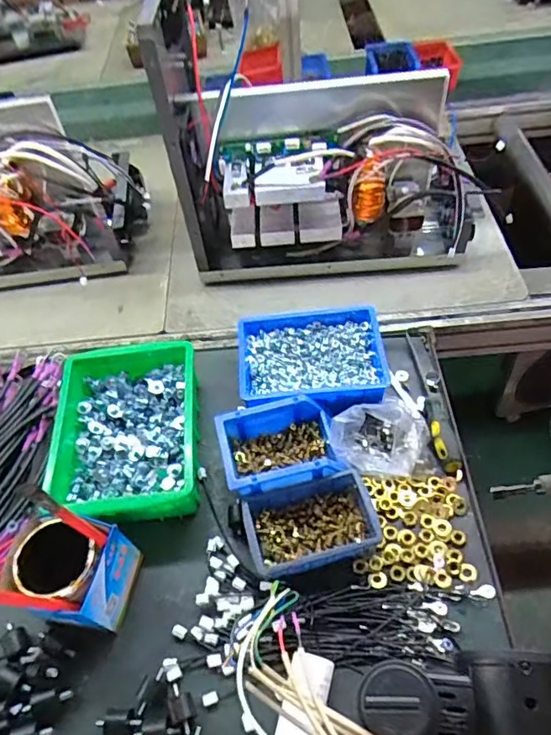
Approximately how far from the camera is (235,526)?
60.4cm

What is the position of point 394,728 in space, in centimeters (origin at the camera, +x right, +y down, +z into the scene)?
(9.1, 27.5, 36.8)

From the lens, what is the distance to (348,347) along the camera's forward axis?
0.74 meters

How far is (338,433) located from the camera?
609 millimetres

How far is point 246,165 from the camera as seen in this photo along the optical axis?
828mm

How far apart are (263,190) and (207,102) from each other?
0.14 meters

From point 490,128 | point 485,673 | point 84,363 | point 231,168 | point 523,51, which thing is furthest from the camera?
point 523,51

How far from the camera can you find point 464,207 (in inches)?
32.74

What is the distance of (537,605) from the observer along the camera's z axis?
1.19 metres

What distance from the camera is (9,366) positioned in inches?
30.62

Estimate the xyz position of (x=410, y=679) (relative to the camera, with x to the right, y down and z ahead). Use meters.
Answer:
(0.106, 0.246, 0.383)

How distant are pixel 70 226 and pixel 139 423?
0.41m

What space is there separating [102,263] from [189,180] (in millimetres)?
244

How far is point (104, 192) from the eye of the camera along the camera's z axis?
0.93 m

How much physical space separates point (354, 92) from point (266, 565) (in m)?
0.68

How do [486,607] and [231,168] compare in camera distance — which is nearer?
[486,607]

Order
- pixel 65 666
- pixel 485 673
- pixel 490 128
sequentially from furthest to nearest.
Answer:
pixel 490 128
pixel 65 666
pixel 485 673

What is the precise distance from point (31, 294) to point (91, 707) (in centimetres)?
71.0

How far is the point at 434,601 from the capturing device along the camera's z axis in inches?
21.19

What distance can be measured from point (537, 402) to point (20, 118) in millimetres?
1401

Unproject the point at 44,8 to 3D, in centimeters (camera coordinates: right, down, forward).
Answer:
(-65.1, -100.4, 154.9)

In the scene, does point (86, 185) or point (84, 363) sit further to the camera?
point (86, 185)
